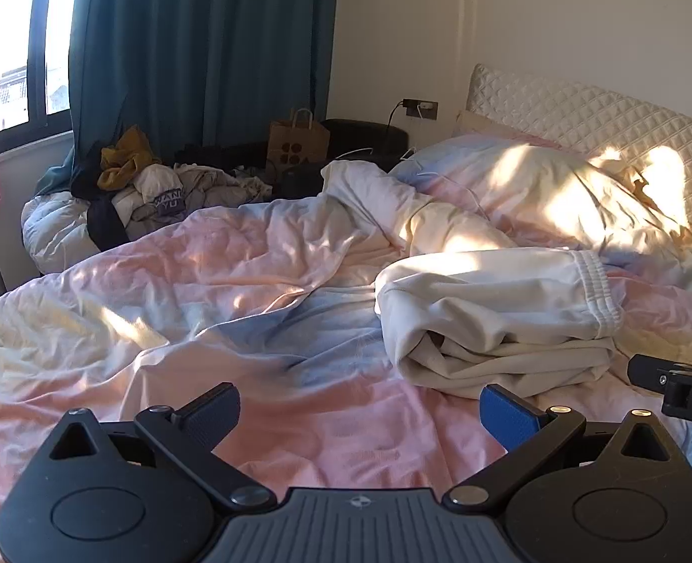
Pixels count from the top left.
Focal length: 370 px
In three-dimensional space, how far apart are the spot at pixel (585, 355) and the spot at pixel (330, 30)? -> Approximately 219.8 centimeters.
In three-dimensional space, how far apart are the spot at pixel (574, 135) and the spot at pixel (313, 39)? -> Approximately 157.5 centimeters.
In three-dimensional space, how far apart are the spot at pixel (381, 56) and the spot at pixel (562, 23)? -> Approximately 97.7 centimeters.
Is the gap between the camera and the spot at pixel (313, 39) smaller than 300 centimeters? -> Yes.
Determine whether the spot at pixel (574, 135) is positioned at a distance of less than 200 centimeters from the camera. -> Yes.
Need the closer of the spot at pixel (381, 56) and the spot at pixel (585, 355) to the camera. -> The spot at pixel (585, 355).
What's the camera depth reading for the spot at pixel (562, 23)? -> Approximately 96.7 centimeters.
